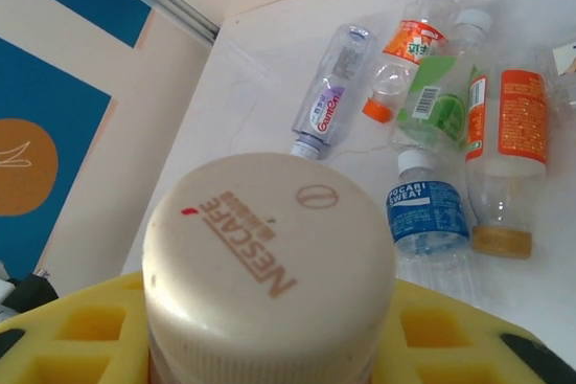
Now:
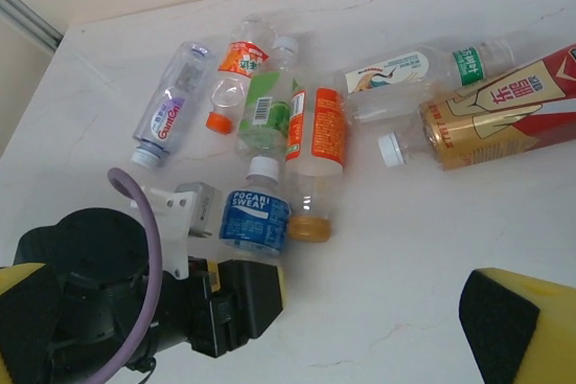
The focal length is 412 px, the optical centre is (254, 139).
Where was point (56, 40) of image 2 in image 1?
[214, 33]
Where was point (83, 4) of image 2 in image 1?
out of view
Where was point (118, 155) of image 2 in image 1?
[278, 147]
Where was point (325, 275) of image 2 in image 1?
[527, 301]
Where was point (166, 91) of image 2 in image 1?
[324, 80]
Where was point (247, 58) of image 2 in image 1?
[418, 41]
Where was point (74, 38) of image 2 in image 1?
[230, 29]
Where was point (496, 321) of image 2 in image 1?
on the gripper
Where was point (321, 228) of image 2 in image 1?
[519, 242]
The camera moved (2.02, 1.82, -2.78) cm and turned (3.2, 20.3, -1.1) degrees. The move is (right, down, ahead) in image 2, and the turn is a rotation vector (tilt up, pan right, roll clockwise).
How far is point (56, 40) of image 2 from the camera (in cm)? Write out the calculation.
Match in image 1: (214, 33)
Lens distortion: small
Corrected for the turn = (214, 33) rotated by (-3.2, -20.3, 1.1) degrees = (58, 45)
Disparity in y = 45 - 40 = 5 px, too small to triangulate
Depth: about 87.2 cm
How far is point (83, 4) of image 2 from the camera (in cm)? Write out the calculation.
Match in image 1: out of view, so can't triangulate
Depth: about 76.8 cm
